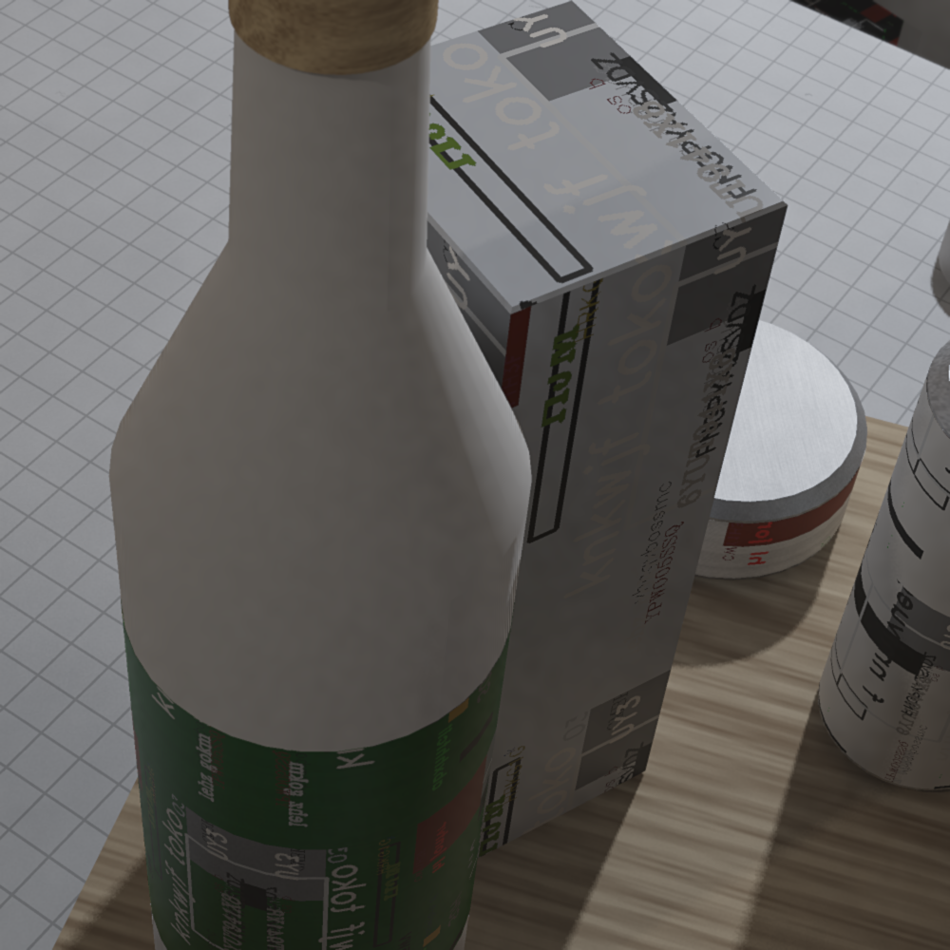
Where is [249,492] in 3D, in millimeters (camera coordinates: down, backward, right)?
(3, -323, -37)

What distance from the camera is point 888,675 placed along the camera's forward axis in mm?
511

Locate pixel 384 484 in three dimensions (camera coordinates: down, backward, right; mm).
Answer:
(1, -323, -15)

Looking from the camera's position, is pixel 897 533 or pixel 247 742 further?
pixel 897 533

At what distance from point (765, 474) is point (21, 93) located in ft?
1.042

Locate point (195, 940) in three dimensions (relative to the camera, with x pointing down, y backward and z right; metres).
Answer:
(0.101, -0.430, -0.061)

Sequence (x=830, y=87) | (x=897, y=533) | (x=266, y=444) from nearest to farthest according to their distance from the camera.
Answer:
(x=266, y=444), (x=897, y=533), (x=830, y=87)

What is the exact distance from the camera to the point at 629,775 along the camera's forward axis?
0.535 m

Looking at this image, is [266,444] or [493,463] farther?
[493,463]

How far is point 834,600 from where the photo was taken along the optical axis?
58.5cm

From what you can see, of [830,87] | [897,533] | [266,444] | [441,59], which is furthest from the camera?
[830,87]

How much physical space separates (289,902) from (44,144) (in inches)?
14.80

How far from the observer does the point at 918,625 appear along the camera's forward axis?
49.3cm

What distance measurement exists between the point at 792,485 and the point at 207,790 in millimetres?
243

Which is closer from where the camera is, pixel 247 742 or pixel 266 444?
pixel 266 444

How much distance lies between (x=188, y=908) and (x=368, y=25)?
22.1 centimetres

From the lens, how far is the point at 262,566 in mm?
328

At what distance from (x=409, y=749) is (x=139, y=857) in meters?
0.169

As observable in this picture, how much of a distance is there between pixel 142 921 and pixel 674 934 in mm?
136

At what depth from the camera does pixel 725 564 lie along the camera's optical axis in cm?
57.6

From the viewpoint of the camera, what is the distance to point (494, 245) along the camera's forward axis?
0.373 m

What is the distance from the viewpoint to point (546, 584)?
1.437 ft

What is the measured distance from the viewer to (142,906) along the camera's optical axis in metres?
0.502
